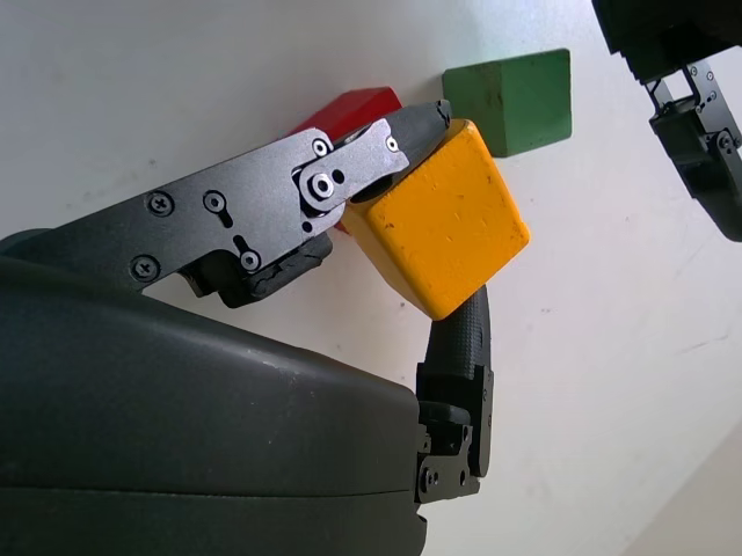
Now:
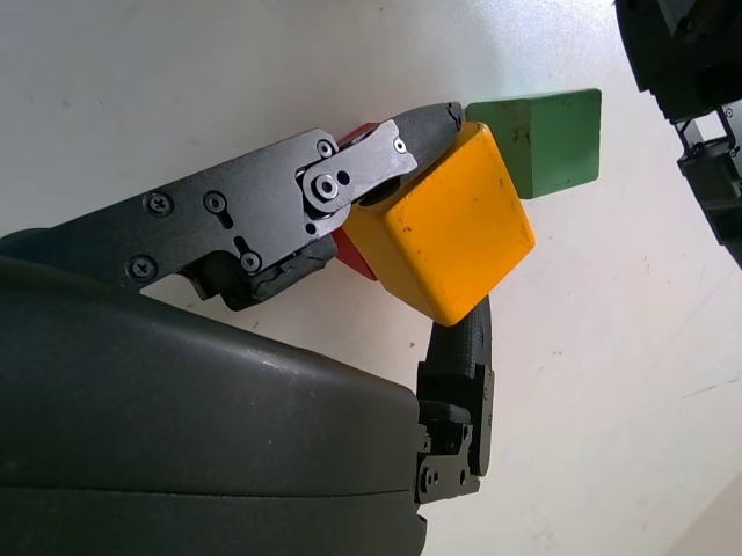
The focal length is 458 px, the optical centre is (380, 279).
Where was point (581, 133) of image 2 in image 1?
[552, 93]
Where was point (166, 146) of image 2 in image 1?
[159, 121]
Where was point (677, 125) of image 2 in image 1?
[647, 86]
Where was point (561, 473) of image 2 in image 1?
[555, 426]
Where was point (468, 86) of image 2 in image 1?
[444, 53]
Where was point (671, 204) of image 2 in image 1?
[651, 163]
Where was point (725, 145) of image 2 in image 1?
[691, 102]
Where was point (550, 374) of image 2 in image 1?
[538, 331]
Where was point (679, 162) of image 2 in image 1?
[651, 121]
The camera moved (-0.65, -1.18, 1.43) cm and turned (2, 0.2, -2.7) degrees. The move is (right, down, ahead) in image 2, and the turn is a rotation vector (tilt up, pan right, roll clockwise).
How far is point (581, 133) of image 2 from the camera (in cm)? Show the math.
In image 1: (552, 93)
Lens distortion: small
Corrected for the turn = (552, 93) rotated by (-2, -0.2, 2.7) degrees = (556, 120)
Parallax in x = 556 - 581 = -25 px
Pixels from centre = 556 - 380 = 176 px
Depth = (focal length · move right - pixels from centre · move ahead) / parallax = (458 · (-0.65) - 176 · 1.43) / (-25) = (-297.7 - 251.68) / (-25) = -549.38 / (-25) = 22.0 cm
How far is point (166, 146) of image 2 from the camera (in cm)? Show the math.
In image 1: (159, 121)
Lens distortion: small
Corrected for the turn = (159, 121) rotated by (-2, -0.2, 2.7) degrees = (167, 128)
Parallax in y = 128 - 146 = -18 px
Pixels from centre = 128 - 279 = -151 px
Depth = (focal length · move down - pixels from centre · move ahead) / parallax = (458 · (-1.18) - (-151) · 1.43) / (-18) = (-540.44 - (-215.93)) / (-18) = -324.51 / (-18) = 18.0 cm
